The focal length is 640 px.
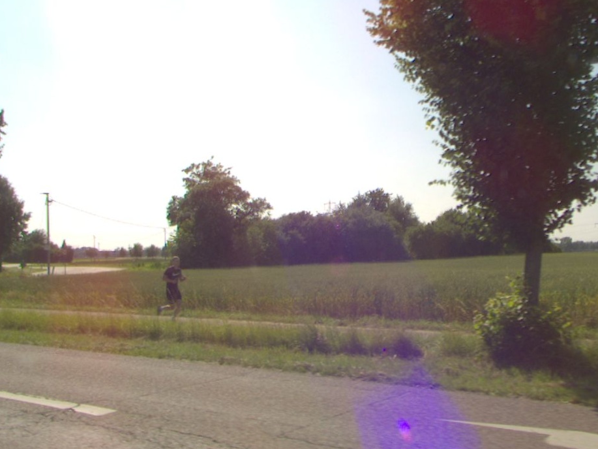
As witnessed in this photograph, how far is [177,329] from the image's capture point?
14567 millimetres

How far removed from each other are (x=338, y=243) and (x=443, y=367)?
61627mm

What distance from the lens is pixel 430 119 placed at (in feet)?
33.4

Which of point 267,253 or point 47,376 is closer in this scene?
point 47,376

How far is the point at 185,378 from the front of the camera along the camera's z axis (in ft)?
28.5

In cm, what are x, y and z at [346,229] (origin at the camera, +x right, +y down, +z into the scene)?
(548, 53, 7198)

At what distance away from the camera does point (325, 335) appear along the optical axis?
12.4 m

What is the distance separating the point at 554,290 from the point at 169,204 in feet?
176

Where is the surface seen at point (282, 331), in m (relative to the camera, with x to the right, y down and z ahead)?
(-0.31, 2.07, 12.81)

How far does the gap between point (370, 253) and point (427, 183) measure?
66408mm

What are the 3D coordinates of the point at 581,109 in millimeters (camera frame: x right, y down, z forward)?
(3978, -1550, 8815)

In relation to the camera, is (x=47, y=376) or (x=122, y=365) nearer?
(x=47, y=376)

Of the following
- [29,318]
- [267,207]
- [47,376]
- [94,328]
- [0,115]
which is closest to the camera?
[47,376]

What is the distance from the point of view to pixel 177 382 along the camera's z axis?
8392mm

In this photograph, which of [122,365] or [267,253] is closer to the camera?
[122,365]

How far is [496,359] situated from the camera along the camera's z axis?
952cm

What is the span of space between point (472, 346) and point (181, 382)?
474cm

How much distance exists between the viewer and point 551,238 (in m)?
9.46

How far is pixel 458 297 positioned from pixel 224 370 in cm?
874

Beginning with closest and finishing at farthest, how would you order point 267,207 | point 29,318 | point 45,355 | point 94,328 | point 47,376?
point 47,376, point 45,355, point 94,328, point 29,318, point 267,207

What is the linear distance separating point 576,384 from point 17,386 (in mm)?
7102

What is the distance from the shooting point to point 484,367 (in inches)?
365

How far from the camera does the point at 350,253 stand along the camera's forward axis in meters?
73.5
